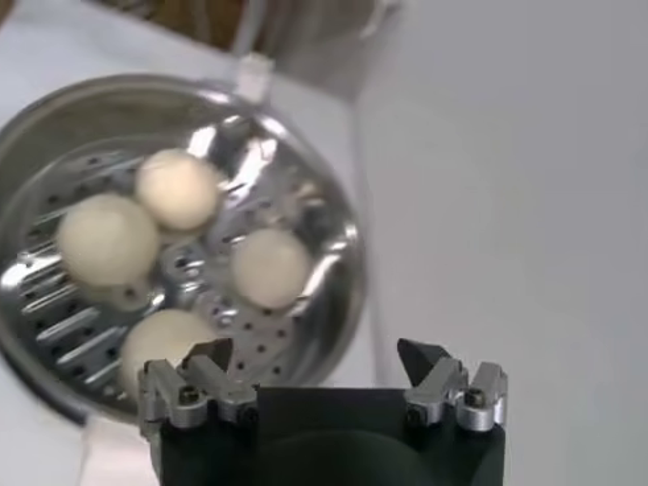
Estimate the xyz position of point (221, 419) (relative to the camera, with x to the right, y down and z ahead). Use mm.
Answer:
(-35, 60, 145)

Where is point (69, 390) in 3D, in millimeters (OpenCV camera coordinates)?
(-156, 90, 253)

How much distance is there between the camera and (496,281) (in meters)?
0.465

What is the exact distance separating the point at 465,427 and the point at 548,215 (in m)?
0.334

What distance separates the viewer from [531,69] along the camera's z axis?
1.608 ft

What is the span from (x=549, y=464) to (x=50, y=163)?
1.590 ft

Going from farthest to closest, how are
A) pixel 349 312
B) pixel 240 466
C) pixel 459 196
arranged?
pixel 459 196 → pixel 349 312 → pixel 240 466

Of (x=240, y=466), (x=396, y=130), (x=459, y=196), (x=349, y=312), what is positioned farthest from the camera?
(x=396, y=130)

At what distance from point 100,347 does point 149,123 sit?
0.219 meters

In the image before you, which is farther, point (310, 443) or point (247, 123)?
point (247, 123)

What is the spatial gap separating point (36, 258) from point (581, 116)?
49.1 centimetres

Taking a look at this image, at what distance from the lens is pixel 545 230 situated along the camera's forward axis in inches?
16.78

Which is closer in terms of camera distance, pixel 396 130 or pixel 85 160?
pixel 85 160

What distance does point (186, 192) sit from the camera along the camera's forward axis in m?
0.367

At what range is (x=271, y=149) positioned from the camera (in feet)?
1.461

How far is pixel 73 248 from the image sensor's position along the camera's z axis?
1.026 feet

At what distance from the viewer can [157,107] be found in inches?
15.73

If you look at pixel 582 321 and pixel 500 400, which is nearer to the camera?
pixel 500 400

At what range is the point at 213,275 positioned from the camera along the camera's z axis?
0.381m

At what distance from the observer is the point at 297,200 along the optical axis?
1.485 ft

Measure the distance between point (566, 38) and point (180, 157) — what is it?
0.404m

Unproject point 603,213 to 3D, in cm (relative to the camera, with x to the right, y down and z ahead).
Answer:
(23.5, -2.5, 37.7)

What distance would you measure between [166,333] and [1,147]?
0.558 feet
